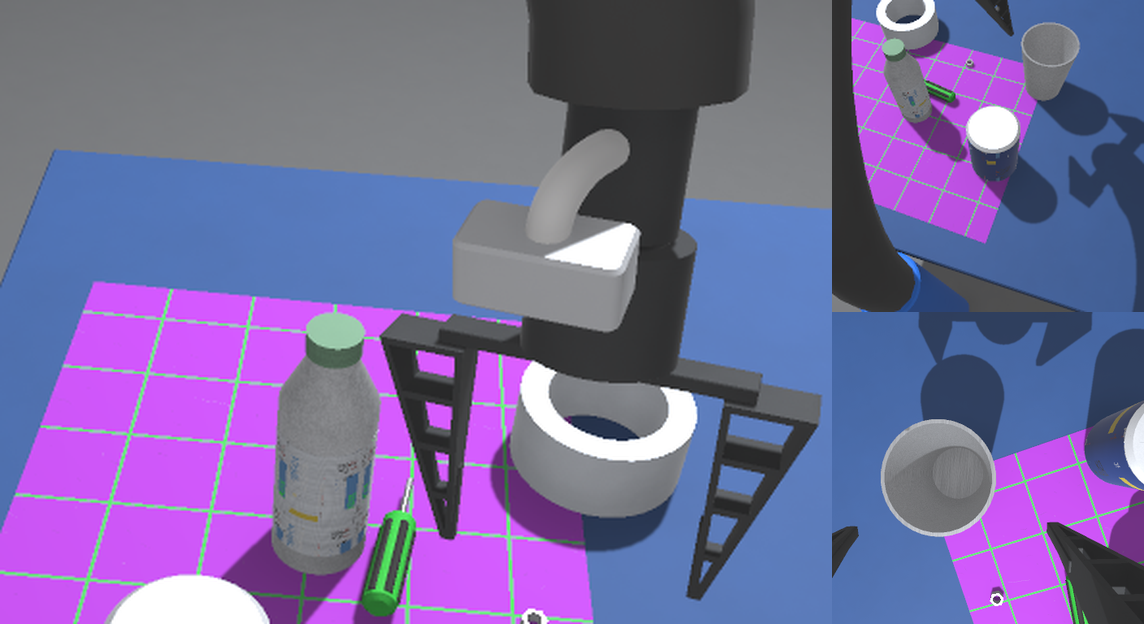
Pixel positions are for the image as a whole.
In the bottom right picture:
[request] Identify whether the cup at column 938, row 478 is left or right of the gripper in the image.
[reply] Left
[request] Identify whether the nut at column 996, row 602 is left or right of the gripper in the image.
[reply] Right
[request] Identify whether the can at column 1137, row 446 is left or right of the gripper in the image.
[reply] Right
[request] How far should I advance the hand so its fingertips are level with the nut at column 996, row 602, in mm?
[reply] 135 mm
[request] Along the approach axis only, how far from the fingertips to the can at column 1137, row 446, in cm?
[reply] 6 cm
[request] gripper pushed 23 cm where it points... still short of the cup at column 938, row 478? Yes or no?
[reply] No
